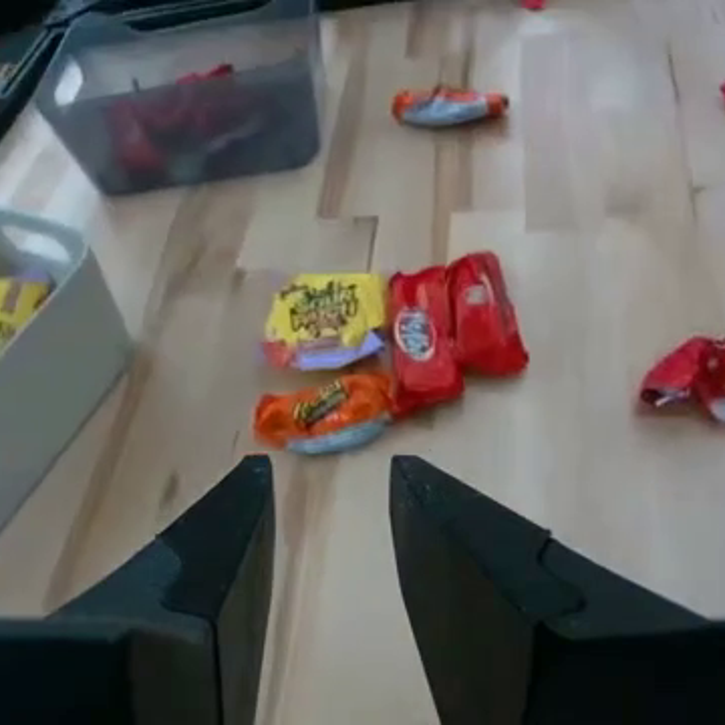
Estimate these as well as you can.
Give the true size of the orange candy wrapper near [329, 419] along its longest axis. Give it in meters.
0.07 m
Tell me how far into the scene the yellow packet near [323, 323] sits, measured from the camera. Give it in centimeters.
36 cm
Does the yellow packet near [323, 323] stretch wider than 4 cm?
Yes
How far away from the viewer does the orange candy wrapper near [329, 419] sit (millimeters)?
315 mm
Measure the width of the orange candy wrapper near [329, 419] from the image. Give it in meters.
0.03 m
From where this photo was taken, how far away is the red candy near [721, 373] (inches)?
11 in
